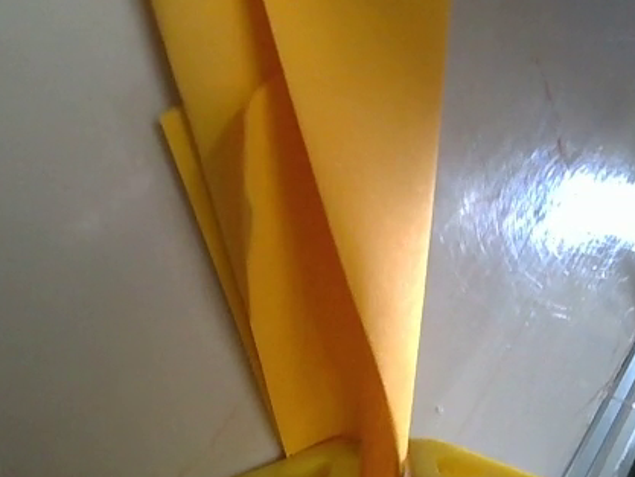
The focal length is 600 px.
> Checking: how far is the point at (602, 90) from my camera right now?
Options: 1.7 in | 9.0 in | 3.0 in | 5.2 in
5.2 in
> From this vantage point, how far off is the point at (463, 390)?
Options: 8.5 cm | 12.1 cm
12.1 cm
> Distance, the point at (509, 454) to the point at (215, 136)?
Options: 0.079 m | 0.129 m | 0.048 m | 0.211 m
0.129 m
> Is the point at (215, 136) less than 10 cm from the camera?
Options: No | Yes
Yes
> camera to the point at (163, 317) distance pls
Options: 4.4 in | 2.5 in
2.5 in
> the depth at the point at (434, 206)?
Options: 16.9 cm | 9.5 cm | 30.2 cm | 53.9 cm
9.5 cm
